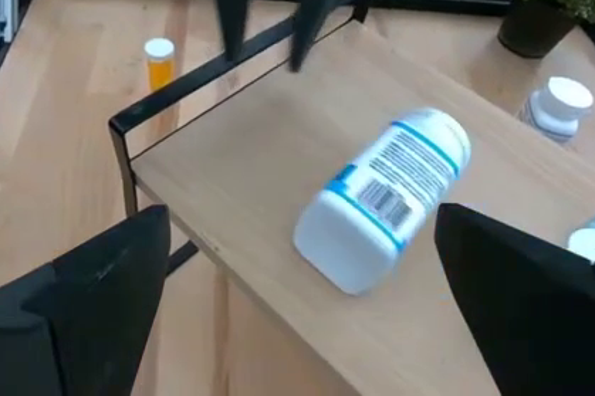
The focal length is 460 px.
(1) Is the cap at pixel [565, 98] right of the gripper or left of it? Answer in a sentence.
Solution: Relative to the gripper, the cap at pixel [565, 98] is on the right.
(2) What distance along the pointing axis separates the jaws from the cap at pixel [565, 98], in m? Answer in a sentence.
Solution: Looking down the gripper's axis, the fingertips are behind the cap at pixel [565, 98] by 0.289 meters.
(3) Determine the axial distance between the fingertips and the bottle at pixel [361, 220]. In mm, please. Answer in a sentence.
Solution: Moving straight along its axis, the tool tip reaches the level of the bottle at pixel [361, 220] after 52 millimeters.
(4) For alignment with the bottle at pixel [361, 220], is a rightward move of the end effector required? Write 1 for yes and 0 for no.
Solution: 1
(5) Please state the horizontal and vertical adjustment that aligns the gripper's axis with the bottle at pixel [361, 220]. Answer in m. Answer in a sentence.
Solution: It's 0.028 meters right and 0.031 meters down in the gripper's frame.
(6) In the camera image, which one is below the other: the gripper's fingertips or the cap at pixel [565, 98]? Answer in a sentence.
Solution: The gripper's fingertips appear below the cap at pixel [565, 98] in the camera image.
